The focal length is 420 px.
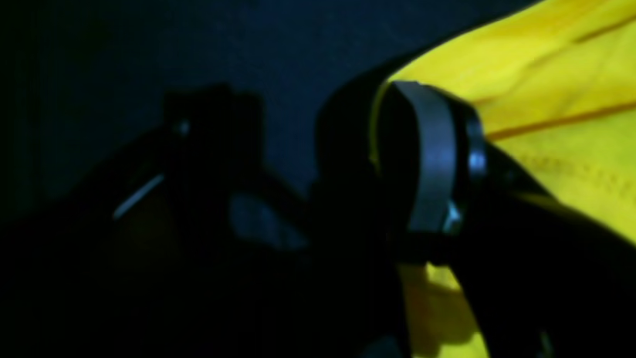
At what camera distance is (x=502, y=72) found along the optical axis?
5.24 inches

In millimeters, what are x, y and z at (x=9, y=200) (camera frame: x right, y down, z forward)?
(-129, 9, 176)

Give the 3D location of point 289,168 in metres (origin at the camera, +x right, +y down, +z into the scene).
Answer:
(-0.011, -0.004, 0.165)

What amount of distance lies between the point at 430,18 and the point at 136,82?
4.94 inches

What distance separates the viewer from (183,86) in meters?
0.173

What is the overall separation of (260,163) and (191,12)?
2.91 inches

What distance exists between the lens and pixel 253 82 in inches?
6.70

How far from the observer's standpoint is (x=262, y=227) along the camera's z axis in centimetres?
15.9

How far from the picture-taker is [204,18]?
176 millimetres

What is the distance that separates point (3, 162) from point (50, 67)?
0.045m

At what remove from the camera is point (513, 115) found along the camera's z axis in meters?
0.131

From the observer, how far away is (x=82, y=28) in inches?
7.07

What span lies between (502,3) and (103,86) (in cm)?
16.9

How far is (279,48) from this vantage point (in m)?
0.171

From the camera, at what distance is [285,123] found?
6.57 inches

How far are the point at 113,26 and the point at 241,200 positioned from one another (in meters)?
0.097

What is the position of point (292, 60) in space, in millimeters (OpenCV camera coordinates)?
(-10, -49, 169)

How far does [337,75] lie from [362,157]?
3.5 cm
